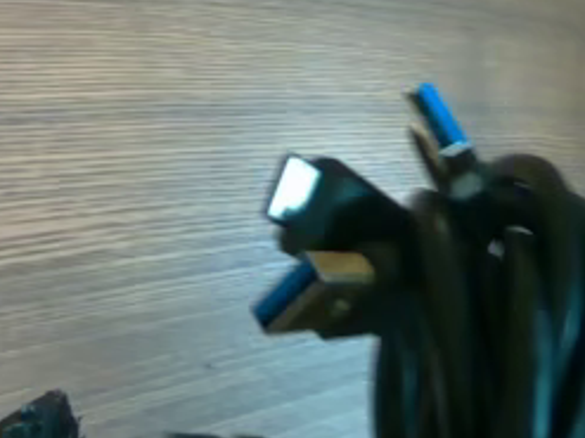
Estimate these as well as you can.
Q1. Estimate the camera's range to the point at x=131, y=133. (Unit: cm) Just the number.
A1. 31.9

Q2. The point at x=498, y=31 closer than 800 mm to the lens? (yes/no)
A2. yes

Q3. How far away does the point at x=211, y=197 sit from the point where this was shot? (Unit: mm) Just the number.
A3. 340

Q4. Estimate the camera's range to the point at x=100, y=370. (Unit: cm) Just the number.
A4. 31.1

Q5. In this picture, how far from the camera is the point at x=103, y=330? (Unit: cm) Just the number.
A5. 31.2

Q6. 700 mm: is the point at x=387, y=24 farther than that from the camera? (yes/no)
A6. no

